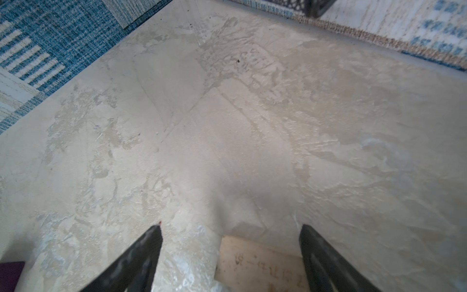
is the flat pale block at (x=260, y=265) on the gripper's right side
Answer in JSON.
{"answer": true}
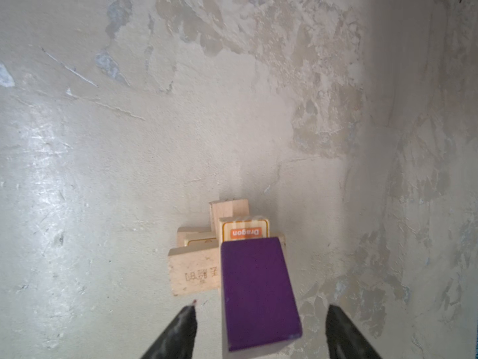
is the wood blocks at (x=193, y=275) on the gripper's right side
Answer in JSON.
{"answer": false}
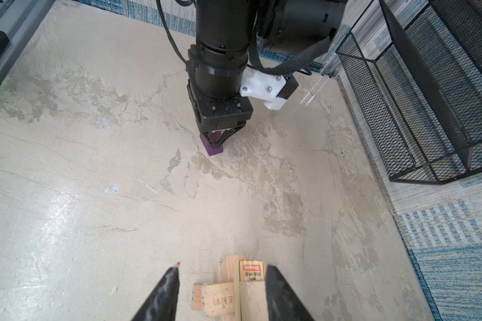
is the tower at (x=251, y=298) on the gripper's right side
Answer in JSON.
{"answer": true}
